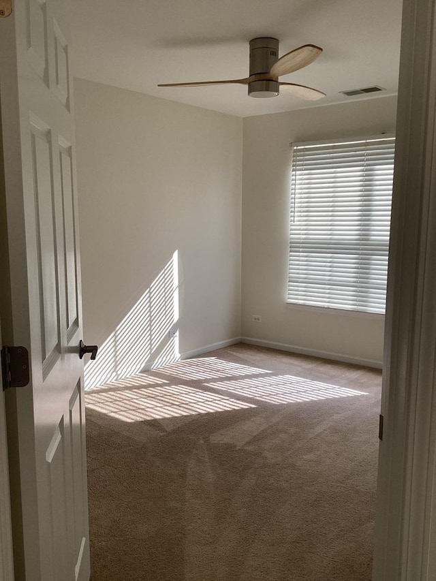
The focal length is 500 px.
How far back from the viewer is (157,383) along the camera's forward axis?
476 cm

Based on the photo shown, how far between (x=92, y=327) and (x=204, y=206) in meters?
1.91

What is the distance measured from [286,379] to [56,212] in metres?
3.75

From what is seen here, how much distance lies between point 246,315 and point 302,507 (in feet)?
12.0

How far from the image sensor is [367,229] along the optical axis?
512 centimetres

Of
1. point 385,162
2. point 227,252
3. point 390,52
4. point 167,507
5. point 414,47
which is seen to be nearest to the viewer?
point 414,47

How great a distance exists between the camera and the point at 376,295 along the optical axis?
202 inches

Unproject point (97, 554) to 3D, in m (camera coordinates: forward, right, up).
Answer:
(2.33, -0.56, -1.22)

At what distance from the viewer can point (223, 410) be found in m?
4.09

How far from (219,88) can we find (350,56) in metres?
1.30

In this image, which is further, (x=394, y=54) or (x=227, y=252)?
(x=227, y=252)

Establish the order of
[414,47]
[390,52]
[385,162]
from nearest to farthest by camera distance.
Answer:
[414,47], [390,52], [385,162]

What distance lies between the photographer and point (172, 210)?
5203 mm

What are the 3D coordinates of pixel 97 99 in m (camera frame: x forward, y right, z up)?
(4.37, -1.04, 1.65)

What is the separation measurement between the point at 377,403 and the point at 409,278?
3.44m

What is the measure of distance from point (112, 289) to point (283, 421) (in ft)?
6.46

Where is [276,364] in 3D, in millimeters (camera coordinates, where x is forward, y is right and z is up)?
(5414, 626, -791)

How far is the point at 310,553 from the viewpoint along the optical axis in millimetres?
2357

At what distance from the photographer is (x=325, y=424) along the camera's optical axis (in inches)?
151

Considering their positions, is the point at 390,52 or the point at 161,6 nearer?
the point at 161,6

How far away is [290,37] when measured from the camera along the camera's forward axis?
3.31 m

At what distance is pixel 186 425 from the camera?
3.79 m

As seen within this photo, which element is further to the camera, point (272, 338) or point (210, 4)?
point (272, 338)
